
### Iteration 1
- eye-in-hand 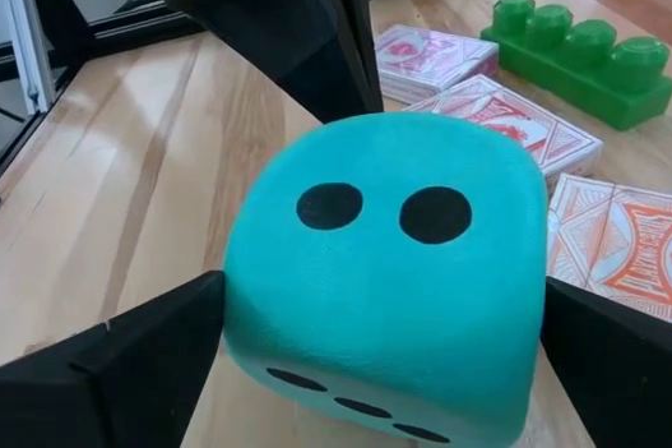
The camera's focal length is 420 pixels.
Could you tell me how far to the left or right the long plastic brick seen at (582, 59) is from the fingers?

12.5 cm to the right.


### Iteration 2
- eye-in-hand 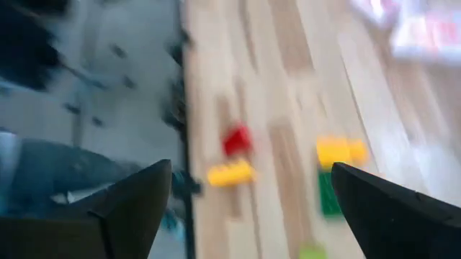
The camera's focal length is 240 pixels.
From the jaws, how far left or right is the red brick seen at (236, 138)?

0.2 cm to the left.

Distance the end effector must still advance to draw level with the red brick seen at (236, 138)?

About 25.0 cm.


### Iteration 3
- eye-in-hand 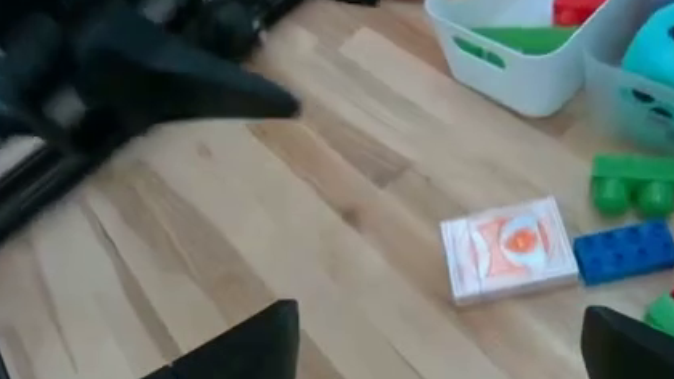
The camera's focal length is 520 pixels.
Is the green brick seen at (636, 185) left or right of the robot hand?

Right.


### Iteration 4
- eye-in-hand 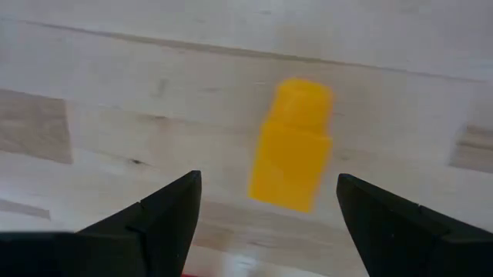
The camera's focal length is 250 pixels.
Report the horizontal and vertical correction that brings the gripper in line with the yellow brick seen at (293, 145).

1.0 cm to the right / 1.5 cm up.

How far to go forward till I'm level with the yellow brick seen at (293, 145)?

About 0.6 cm.


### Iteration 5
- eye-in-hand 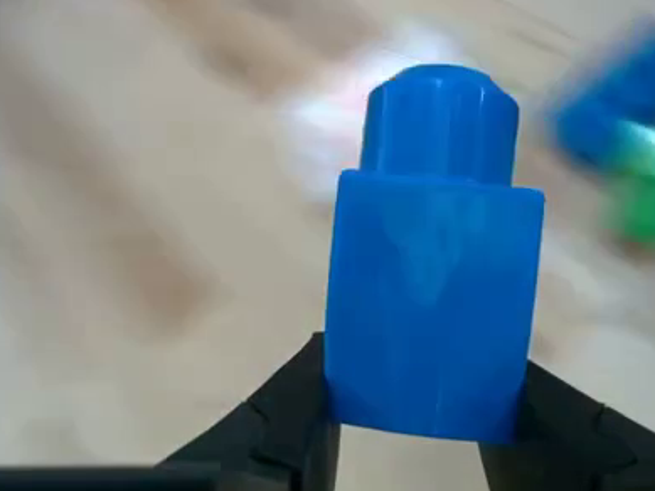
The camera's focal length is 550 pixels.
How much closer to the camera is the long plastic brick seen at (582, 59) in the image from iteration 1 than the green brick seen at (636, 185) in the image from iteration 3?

15.3 cm.

